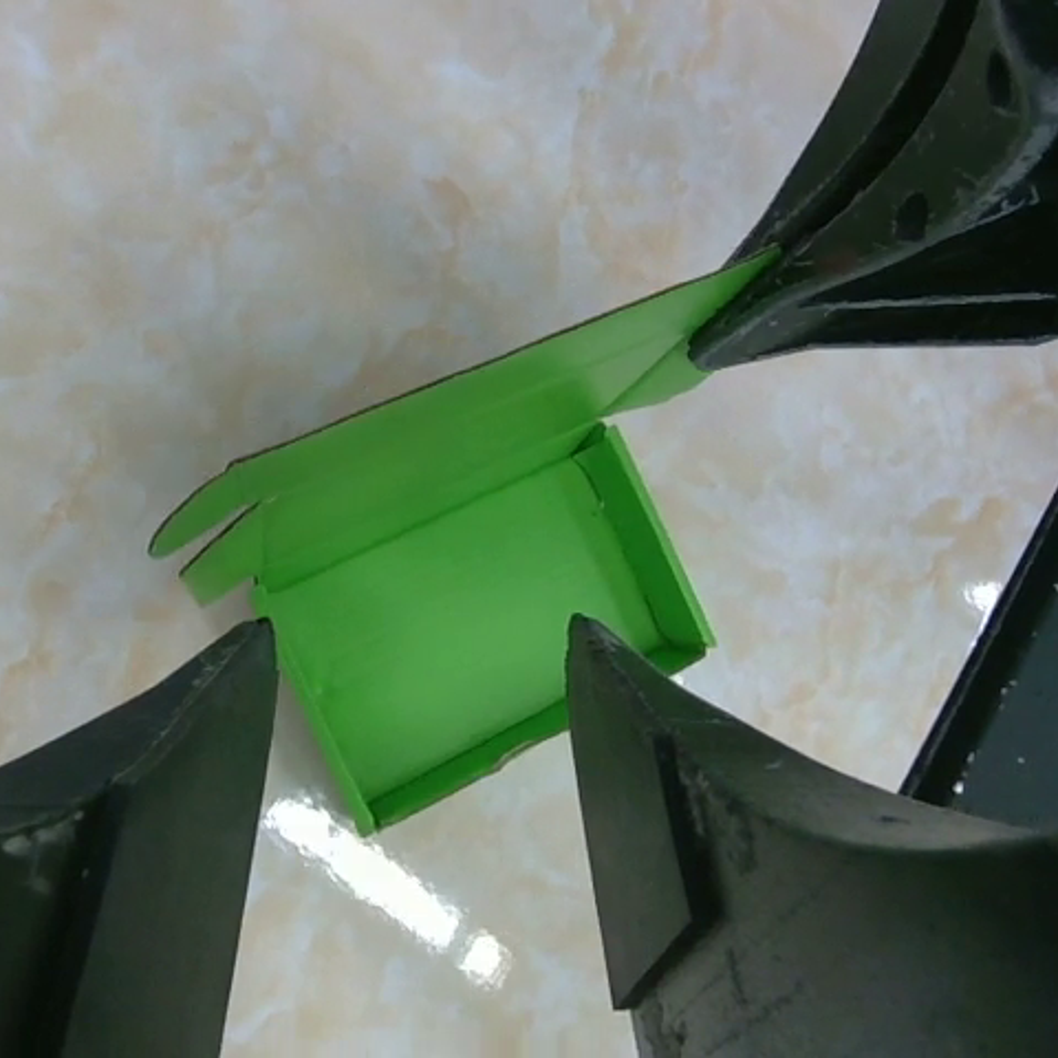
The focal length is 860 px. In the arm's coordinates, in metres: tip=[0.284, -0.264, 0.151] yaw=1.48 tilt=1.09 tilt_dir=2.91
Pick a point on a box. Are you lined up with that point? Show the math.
Box: at (468, 607)
Where the gripper would land if it went straight down: (315, 671)
Offset right in the picture ≈ 0.052 m
Offset up in the picture ≈ 0.022 m
Picture right, in the arm's axes = (cos(yaw), sin(yaw)) = (cos(1.48), sin(1.48)) = (0.091, 0.996)
Picture up, in the arm's axes = (-sin(yaw), cos(yaw)) = (-0.996, 0.091)
Move = offset right × picture right + offset up × picture up = 0.052 × (0.091, 0.996) + 0.022 × (-0.996, 0.091) = (-0.017, 0.054) m
Goal = tip + move = (0.284, -0.264) + (-0.017, 0.054) = (0.267, -0.210) m
Distance to move = √((-0.017)² + 0.054²) = 0.057 m
Lined up (within 0.02 m)? 0.057 ≥ 0.02, so no
